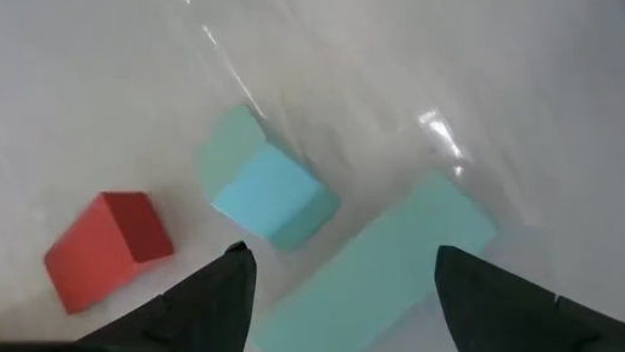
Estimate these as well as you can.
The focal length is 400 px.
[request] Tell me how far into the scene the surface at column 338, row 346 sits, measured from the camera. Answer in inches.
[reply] approximately 5.6 in
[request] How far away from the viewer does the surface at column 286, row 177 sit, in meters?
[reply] approximately 0.132 m
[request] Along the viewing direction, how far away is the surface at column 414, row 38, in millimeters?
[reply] approximately 150 mm
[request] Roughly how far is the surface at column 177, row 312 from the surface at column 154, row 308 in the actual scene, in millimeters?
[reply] approximately 5 mm
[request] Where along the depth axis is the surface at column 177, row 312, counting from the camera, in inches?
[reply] approximately 2.6 in
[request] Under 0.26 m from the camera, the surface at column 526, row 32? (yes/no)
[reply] yes
